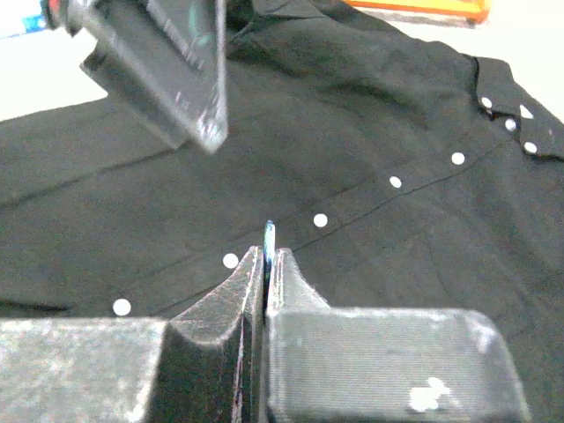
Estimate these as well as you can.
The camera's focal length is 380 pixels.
Depth order question: does the spot at <426, 35> come after the spot at <556, 306> going away from the camera? yes
Give me the depth of the spot at <174, 77>. Answer in cm. Don't use digits. seventeen centimetres
I'd like to know how much farther the spot at <316, 222> is than the spot at <158, 315> from where the camera is. Answer in cm. Don't use digits. five centimetres
